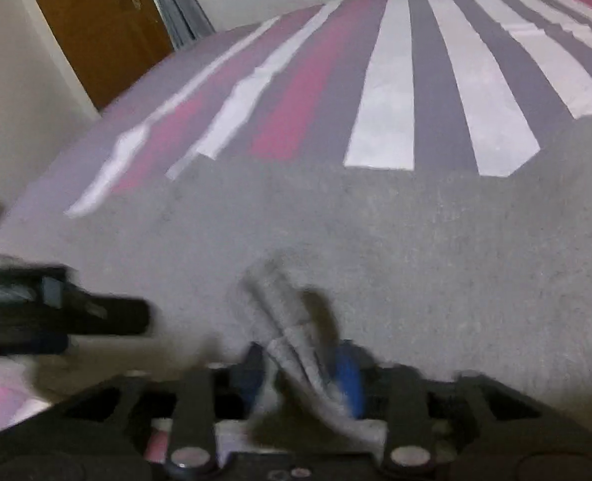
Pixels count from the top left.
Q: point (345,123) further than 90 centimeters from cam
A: nope
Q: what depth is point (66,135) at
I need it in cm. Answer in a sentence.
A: Looking through the camera, point (66,135) is about 222.4 centimeters away.
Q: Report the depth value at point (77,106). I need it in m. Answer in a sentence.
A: The z-distance from the camera to point (77,106) is 2.301 meters.
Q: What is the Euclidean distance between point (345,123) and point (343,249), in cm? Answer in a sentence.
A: Point (345,123) and point (343,249) are 17.6 centimeters apart.
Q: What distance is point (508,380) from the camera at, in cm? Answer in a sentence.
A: The estimated depth of point (508,380) from the camera is 13.5 centimeters.
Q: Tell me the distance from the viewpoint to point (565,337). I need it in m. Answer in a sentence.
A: In this image, the depth of point (565,337) is roughly 0.136 meters.
